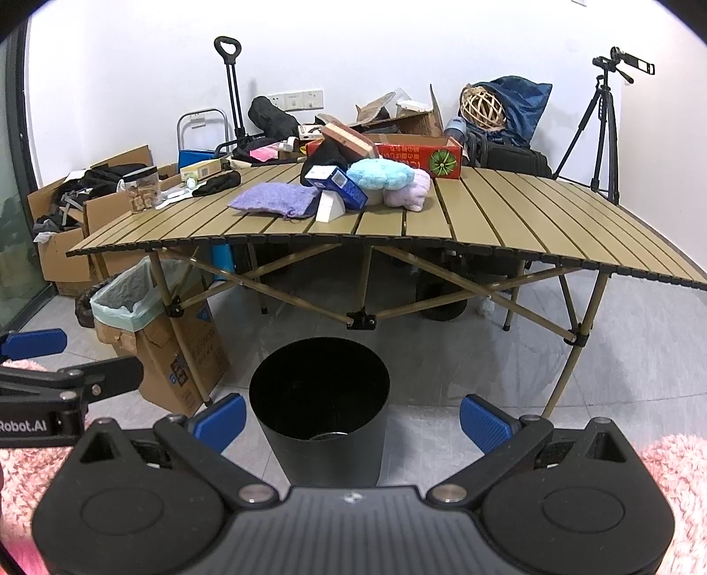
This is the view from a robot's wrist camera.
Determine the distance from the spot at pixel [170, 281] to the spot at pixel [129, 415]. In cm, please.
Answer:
Going straight from the spot at pixel [170, 281] to the spot at pixel [129, 415] covers 44.2 cm.
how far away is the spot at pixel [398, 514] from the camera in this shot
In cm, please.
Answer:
The scene depth at the spot at pixel [398, 514] is 5.1 cm.
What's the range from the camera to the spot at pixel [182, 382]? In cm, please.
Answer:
Measured from the camera, the spot at pixel [182, 382] is 71.5 cm away.
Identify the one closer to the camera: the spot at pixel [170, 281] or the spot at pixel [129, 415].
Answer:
Of the spot at pixel [170, 281] and the spot at pixel [129, 415], the lower depth value goes to the spot at pixel [170, 281].
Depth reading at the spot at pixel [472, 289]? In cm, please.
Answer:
In this image, the depth of the spot at pixel [472, 289] is roughly 47.2 cm.
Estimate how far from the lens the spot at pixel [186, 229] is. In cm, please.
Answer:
The spot at pixel [186, 229] lies at roughly 44.7 cm from the camera.
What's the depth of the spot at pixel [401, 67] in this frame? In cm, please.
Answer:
The distance between the lens and the spot at pixel [401, 67] is 106.7 cm.
